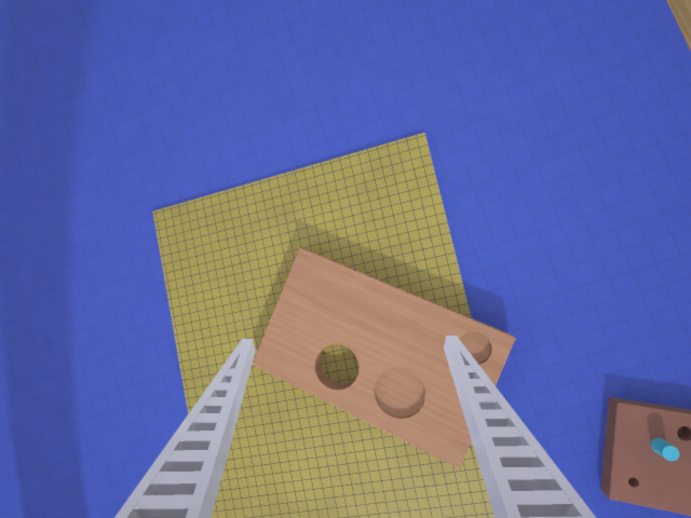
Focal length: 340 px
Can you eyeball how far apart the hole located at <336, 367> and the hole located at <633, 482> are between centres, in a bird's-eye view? 23.7 centimeters
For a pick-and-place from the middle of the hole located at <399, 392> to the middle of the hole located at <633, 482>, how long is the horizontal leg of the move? 18.1 centimeters
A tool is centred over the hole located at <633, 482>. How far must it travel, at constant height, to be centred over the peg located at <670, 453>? 3.3 centimeters
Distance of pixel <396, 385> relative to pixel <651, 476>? 19.4 centimeters
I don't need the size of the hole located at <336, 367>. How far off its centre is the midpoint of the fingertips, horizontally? 7.0 centimeters
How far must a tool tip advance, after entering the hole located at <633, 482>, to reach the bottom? 0.6 centimeters
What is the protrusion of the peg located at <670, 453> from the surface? 1.2 centimeters
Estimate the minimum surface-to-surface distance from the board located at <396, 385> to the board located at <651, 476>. 8.5 centimeters
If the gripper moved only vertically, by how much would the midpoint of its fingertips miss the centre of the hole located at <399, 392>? 7.5 centimeters
